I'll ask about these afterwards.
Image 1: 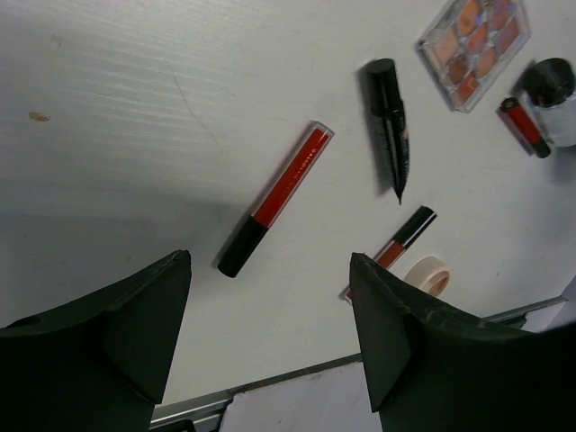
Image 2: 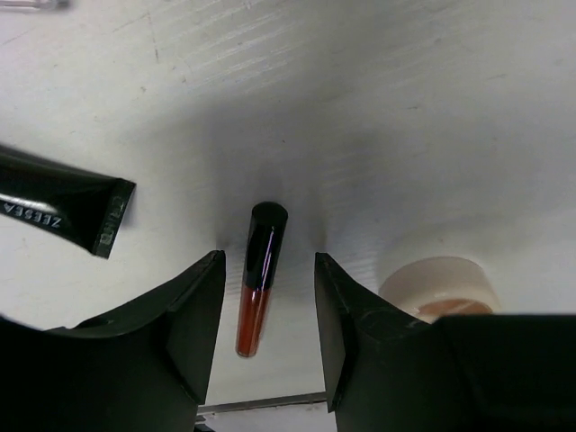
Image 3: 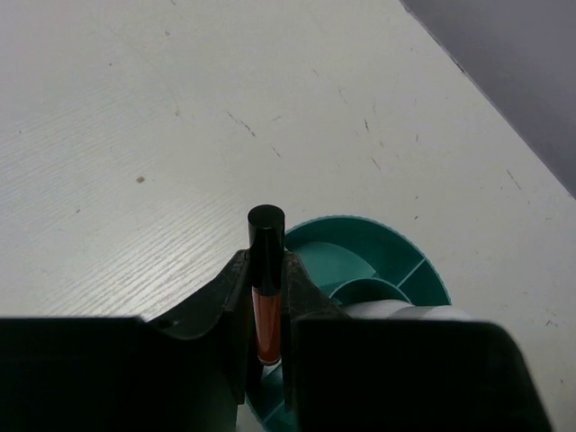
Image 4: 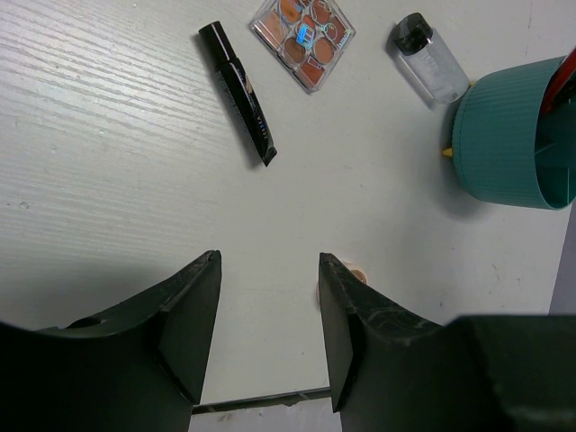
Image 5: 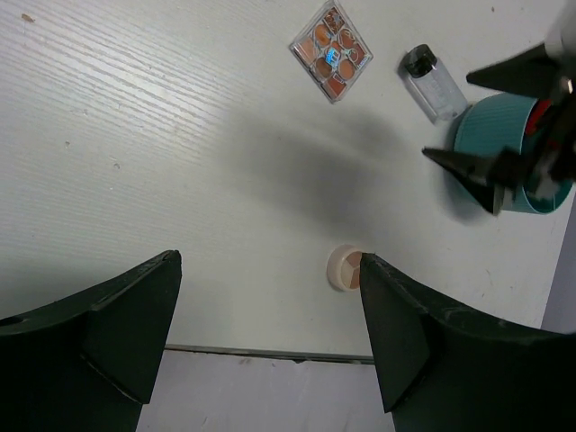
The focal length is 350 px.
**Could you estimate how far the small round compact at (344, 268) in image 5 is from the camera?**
37.0 centimetres.

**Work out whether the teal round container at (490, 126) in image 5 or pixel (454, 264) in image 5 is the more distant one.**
Pixel (454, 264) in image 5.

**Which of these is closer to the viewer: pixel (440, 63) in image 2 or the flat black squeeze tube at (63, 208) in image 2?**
Pixel (440, 63) in image 2.

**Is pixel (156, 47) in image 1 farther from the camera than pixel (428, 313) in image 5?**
Yes.

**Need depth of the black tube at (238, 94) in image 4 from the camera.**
23.6 centimetres.

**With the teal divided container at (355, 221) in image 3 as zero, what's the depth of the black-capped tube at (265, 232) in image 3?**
-11.9 centimetres.

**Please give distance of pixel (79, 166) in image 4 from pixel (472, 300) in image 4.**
48.1 centimetres.

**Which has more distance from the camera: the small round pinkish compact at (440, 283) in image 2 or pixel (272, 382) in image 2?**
Pixel (272, 382) in image 2.

